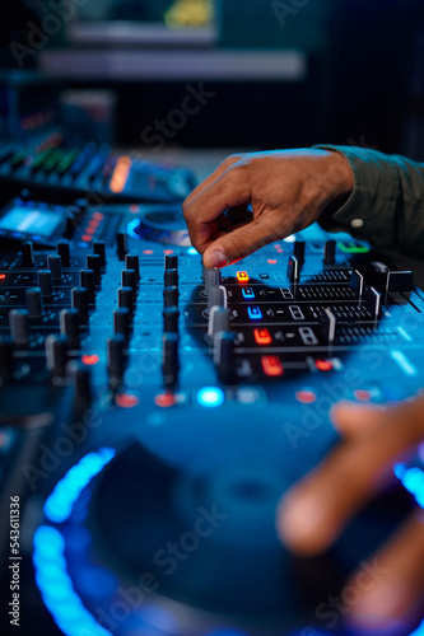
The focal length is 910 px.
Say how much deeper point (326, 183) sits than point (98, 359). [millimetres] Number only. 211
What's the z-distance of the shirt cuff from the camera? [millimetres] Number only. 859
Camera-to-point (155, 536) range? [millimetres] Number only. 510
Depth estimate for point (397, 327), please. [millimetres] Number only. 657
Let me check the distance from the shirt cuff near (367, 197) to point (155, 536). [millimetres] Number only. 456
